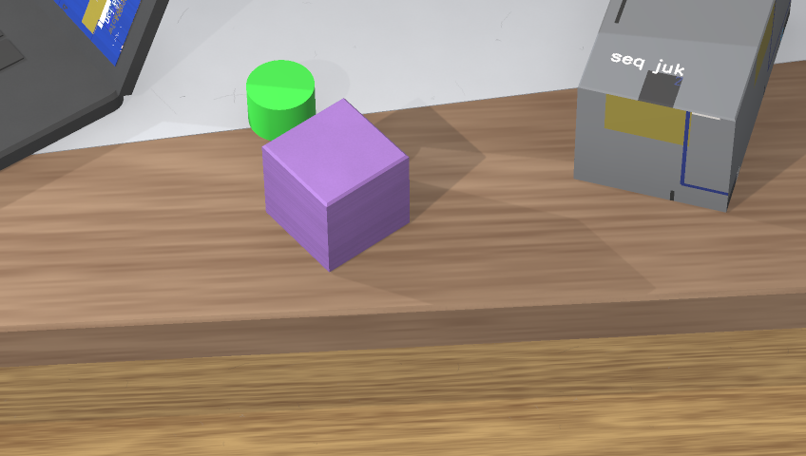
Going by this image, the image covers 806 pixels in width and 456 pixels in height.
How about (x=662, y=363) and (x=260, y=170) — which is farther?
(x=662, y=363)

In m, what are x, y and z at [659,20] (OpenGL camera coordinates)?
(0.118, 0.096, -1.488)

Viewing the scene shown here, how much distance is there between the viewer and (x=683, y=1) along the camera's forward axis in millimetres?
1496

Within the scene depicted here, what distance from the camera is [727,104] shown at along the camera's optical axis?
57.22 inches

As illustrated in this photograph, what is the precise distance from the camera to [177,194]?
1.507 m

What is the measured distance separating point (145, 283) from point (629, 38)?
248 millimetres

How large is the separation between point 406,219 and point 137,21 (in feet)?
0.523

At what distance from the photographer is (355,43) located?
156.9 centimetres

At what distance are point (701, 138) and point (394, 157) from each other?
0.139m

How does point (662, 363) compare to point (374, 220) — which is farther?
point (662, 363)

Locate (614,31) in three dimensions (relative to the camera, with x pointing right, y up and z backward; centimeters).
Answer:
(9.7, 9.0, -148.4)

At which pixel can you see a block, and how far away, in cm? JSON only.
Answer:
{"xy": [336, 184], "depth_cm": 144.7}

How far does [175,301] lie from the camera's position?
146.5cm

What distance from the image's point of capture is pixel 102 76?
5.052 feet

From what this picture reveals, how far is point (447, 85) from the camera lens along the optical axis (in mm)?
1550

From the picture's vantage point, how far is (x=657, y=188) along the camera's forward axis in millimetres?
1497

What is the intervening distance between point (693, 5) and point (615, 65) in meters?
0.053
